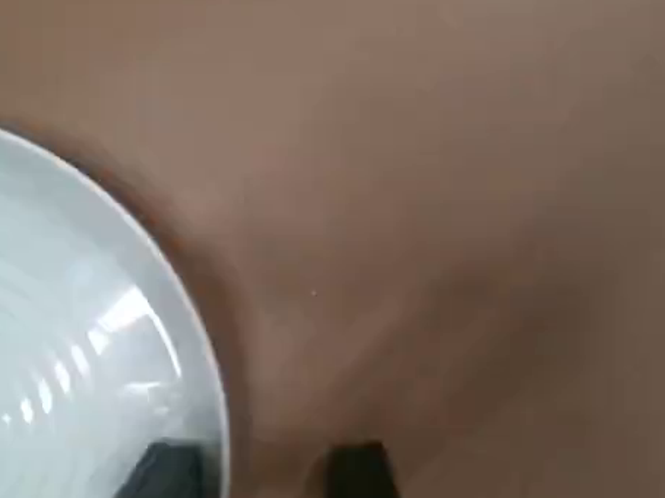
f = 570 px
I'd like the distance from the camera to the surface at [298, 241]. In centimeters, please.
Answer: 16
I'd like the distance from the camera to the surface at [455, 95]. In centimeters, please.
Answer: 17
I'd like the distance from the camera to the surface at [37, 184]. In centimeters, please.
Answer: 15
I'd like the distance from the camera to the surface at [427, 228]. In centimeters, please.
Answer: 17
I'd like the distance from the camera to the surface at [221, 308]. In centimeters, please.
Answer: 16
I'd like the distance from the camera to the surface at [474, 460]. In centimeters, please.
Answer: 16
